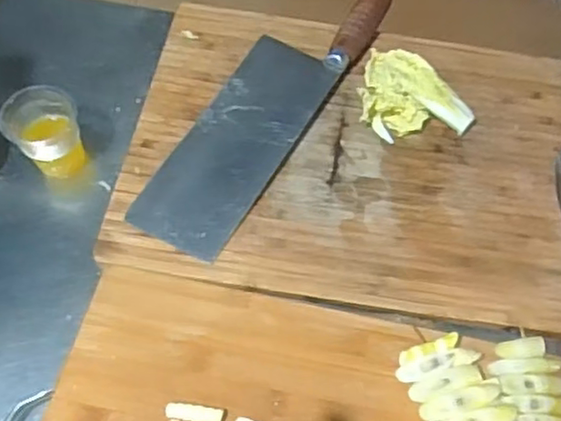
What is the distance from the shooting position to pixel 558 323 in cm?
50.1

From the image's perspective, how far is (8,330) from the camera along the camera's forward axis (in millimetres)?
523

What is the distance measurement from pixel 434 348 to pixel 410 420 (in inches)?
2.18

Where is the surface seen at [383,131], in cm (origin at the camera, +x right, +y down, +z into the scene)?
(9.7, -7.4, 59.7)

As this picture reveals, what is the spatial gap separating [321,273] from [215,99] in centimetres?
19.9

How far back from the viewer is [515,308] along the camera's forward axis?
50.8 cm

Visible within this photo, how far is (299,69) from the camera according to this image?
0.616 meters

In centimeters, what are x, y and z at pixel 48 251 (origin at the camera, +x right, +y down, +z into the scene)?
(-19.9, 3.5, 56.5)

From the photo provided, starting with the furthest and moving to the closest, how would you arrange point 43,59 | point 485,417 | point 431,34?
point 431,34, point 43,59, point 485,417

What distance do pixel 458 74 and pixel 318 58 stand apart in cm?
14.0

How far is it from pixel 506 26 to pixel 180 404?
180.8 cm

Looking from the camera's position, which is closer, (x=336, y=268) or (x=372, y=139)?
(x=336, y=268)

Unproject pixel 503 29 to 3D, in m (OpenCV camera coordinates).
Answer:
(0.686, -0.557, 1.934)

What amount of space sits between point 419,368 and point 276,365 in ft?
0.349

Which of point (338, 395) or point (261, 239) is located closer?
point (338, 395)

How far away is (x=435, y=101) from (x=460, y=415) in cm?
28.8

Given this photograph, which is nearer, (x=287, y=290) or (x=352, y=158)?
(x=287, y=290)

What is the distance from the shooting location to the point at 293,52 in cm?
62.6

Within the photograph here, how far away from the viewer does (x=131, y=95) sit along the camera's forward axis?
0.637 meters

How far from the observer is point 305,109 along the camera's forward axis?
597mm

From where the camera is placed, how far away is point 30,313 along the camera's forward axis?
1.746ft

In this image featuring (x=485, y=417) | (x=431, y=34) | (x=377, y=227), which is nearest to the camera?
(x=485, y=417)

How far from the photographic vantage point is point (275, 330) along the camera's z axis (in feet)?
1.628
